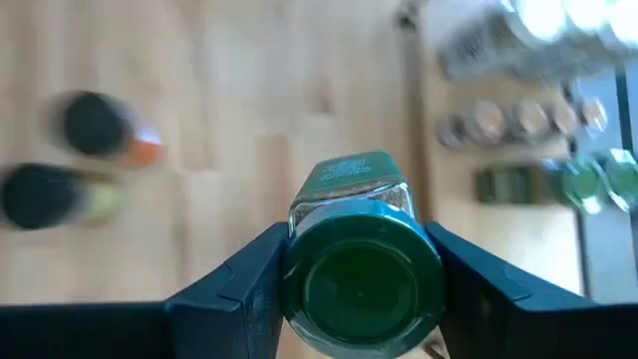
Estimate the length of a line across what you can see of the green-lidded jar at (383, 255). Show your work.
Physical size ≈ 3.9 cm
Endpoints: (284, 255), (439, 255)
Apparent size = 439 - 284 = 155 px
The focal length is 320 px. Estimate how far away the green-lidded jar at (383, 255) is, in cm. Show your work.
Distance from the camera = focal length · physical size / apparent size = 320 · 3.9 / 155 = 8.1 cm
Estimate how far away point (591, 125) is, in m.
0.33
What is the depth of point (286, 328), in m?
0.35
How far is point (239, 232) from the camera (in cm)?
34.0
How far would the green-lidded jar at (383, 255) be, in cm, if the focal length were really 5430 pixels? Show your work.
Distance from the camera = focal length · physical size / apparent size = 5430 · 3.9 / 155 = 136.6 cm
